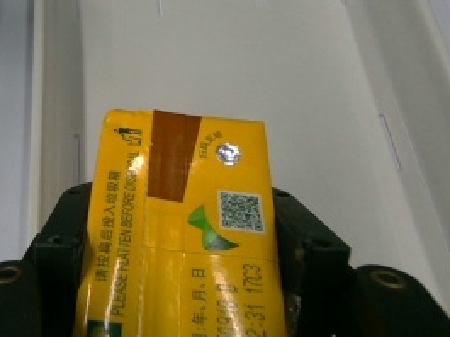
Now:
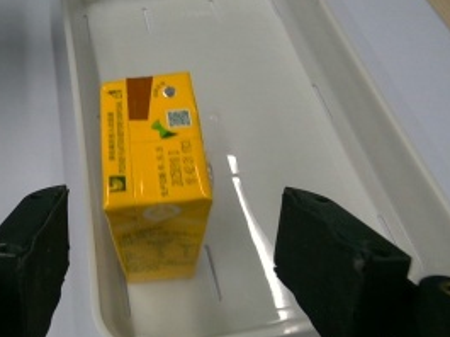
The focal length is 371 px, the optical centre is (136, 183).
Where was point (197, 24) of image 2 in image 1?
[229, 5]
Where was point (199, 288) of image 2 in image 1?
out of view
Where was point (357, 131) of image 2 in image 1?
[437, 199]
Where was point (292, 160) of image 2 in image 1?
[338, 231]
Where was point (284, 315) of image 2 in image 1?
out of view
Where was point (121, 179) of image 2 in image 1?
moved
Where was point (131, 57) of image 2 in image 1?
[132, 47]
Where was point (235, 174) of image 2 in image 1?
hidden
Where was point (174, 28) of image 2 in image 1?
[195, 7]
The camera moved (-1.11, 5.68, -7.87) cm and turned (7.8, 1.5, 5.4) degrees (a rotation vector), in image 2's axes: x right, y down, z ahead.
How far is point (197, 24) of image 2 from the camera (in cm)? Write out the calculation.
Same point in image 1: (229, 5)
Lens distortion: small
With the camera's turn undone = (229, 5) rotated by (-7.8, -1.5, -5.4) degrees = (200, 58)
Disparity in y = 58 − 24 = 34 px
Pixels from centre = 58 − 183 = -125 px
Depth = (focal length × move down − pixels from centre × move ahead) ÷ disparity = (371 × 5.68 − (-125) × (-7.87)) ÷ 34 = (2107.28 − 983.75) ÷ 34 = 1123.53 ÷ 34 = 33.0 cm
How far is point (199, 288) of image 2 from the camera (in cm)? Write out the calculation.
Same point in image 1: out of view, so can't triangulate
Depth ≈ 22.4 cm
